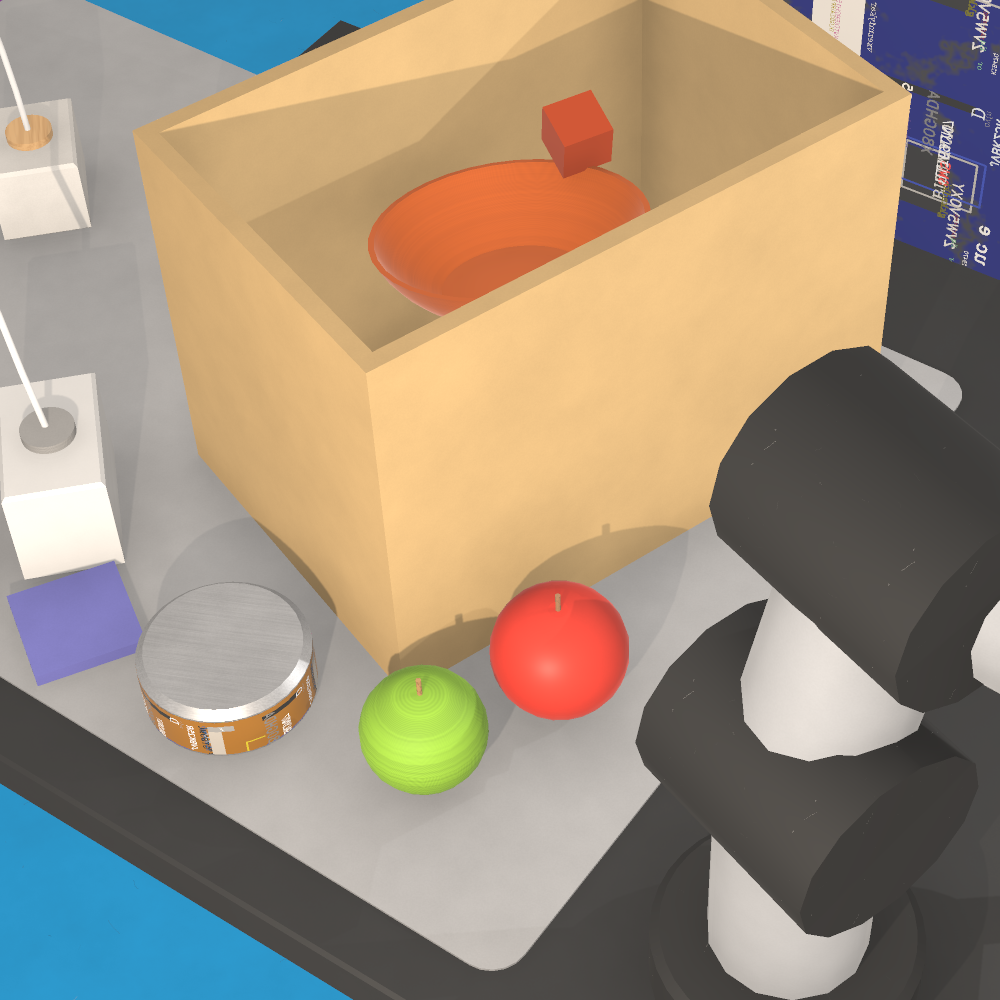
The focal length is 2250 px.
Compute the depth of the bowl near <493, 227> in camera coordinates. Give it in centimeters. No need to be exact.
115 cm
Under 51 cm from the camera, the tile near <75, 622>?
nope
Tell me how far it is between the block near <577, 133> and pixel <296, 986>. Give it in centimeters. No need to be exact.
87 cm
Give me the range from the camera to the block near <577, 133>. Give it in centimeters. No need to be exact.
112 cm
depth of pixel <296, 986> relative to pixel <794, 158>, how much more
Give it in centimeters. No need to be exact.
74 cm
